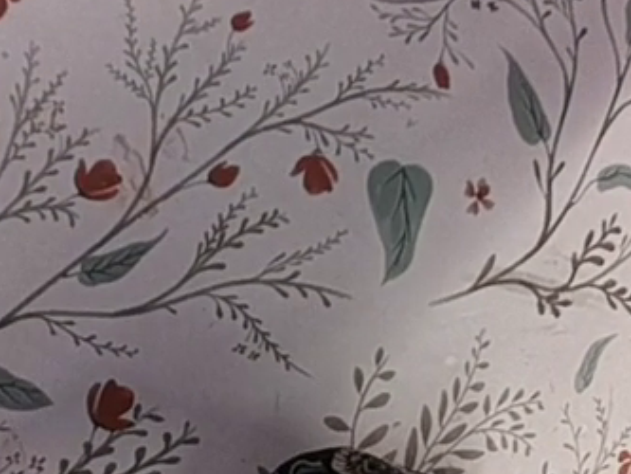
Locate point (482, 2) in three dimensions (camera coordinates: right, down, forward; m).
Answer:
(0.054, -0.078, 0.199)

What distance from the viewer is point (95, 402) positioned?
14.0 cm

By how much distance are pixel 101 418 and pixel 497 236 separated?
0.390 ft

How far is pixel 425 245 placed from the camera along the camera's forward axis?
0.17 meters

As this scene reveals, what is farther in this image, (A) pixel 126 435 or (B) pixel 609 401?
(B) pixel 609 401

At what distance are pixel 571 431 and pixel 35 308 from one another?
15.4cm

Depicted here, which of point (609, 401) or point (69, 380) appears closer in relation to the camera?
point (69, 380)

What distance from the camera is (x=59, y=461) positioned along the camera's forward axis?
135 millimetres

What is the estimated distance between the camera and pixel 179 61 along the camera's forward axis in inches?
6.38

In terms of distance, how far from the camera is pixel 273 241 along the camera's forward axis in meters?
0.16

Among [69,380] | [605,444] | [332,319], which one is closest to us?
[69,380]

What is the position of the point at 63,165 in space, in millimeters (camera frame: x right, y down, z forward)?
(-61, -17, 148)

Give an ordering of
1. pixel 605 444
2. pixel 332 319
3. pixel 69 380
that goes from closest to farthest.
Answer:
pixel 69 380 < pixel 332 319 < pixel 605 444

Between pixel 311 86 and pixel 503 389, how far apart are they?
0.328ft

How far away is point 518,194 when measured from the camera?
18.8cm

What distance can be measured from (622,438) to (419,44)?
0.14 metres

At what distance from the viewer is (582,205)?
0.643 feet

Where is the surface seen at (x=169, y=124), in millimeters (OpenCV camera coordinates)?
(-37, -28, 158)

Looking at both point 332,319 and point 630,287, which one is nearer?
point 332,319

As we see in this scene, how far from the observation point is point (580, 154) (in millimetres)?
200

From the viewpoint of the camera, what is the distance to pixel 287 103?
0.17m

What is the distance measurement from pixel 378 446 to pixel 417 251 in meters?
0.05
